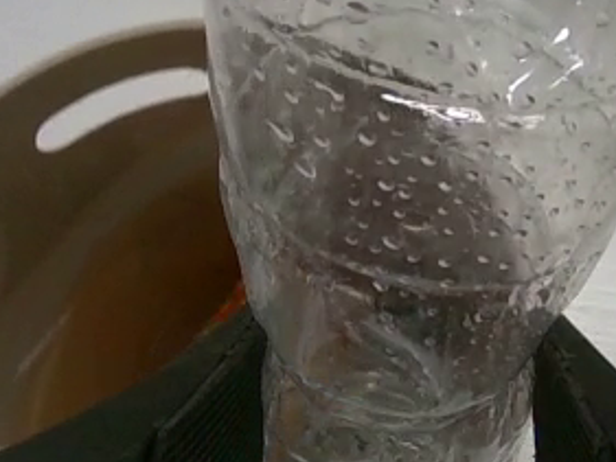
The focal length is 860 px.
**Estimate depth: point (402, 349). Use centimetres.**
13.5

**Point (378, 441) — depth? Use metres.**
0.145

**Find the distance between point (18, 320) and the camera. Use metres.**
0.318

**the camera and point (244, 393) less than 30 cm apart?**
Yep.

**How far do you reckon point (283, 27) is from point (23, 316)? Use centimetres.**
20.2

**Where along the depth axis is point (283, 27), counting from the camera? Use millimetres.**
153

